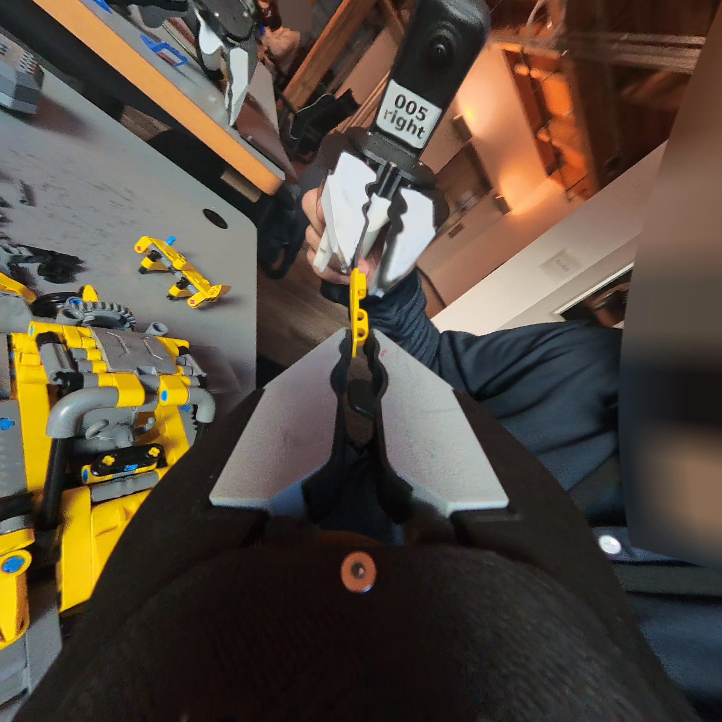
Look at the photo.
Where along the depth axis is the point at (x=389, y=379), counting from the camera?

0.100 m

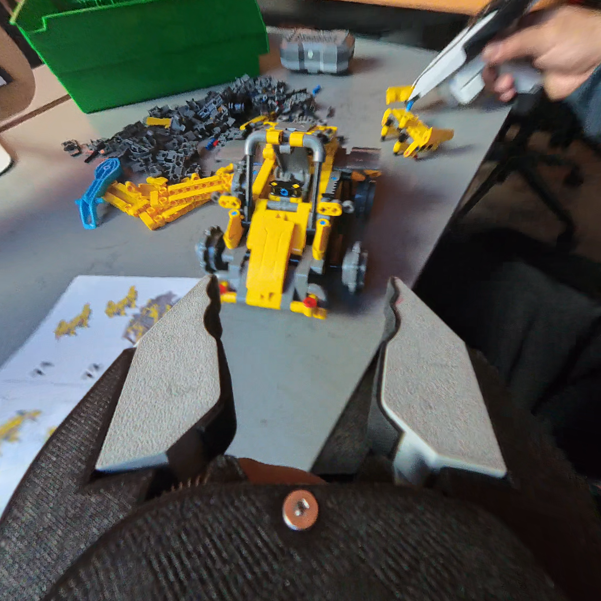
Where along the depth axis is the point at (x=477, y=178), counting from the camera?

1.325 m

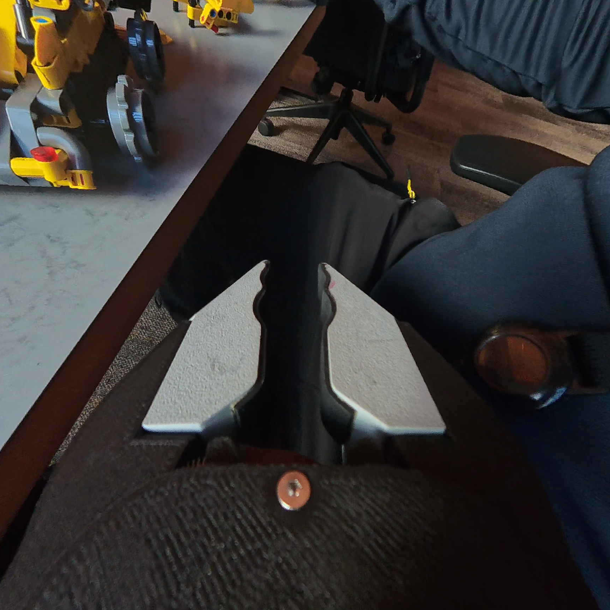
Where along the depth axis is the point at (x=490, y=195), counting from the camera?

1.424 m

